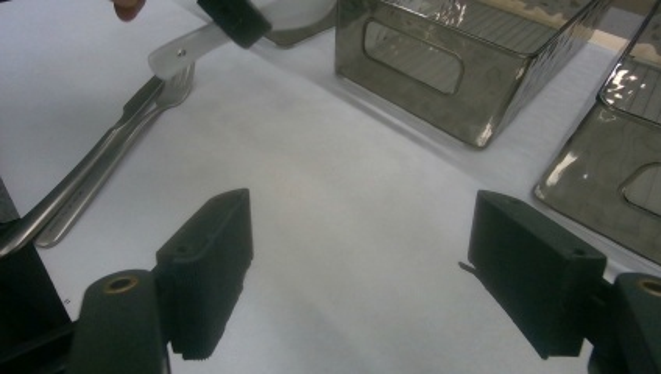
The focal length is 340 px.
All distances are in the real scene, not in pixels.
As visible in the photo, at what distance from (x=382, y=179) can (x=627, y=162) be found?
12.9 cm

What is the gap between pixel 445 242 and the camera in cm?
20.0

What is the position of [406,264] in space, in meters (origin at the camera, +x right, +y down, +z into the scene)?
(0.043, 0.043, 0.190)

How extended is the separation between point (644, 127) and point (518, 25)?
28.1cm

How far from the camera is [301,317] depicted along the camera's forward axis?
170mm

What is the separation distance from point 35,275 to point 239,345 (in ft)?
0.395

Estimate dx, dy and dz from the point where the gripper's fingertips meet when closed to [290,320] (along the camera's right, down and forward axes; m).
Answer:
(-0.028, 0.060, 0.056)

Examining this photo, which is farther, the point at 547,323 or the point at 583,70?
the point at 583,70

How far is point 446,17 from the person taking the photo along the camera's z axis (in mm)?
384

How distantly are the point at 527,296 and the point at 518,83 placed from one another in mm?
170

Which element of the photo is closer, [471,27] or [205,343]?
[205,343]

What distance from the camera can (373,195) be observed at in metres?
0.220

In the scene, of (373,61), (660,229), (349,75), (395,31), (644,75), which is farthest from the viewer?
(644,75)

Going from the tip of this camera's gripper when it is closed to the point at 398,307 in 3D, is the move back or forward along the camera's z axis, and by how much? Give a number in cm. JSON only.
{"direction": "forward", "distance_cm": 6.2}

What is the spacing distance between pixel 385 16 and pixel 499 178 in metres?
0.138

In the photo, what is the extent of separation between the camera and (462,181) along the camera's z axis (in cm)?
23.0

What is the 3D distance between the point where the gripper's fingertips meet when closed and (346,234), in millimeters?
92

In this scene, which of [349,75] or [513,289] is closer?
[513,289]

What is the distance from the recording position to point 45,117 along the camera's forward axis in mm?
259

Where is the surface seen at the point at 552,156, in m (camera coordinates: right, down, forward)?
(0.164, -0.022, 0.248)

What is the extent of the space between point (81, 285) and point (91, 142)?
116 mm

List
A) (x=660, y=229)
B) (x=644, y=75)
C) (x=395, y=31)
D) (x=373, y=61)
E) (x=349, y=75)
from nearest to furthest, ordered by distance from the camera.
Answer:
(x=660, y=229)
(x=395, y=31)
(x=373, y=61)
(x=349, y=75)
(x=644, y=75)

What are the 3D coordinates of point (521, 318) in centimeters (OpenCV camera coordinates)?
(4.7, 3.2, 8.2)

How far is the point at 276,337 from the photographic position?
0.535ft

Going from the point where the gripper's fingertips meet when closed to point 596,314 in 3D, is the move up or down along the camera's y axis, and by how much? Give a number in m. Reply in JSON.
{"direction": "down", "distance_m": 0.019}

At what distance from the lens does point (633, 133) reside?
16.1 centimetres

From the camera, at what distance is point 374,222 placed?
8.17 inches
